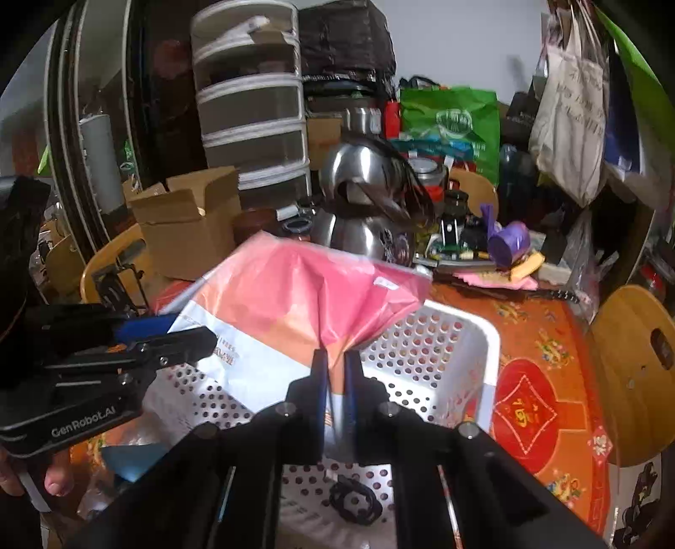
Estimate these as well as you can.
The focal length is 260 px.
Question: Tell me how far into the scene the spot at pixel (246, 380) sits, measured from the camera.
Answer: 12.7 centimeters

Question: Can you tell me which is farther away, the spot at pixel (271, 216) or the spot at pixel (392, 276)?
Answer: the spot at pixel (271, 216)

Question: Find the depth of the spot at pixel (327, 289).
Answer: 13.7 centimeters

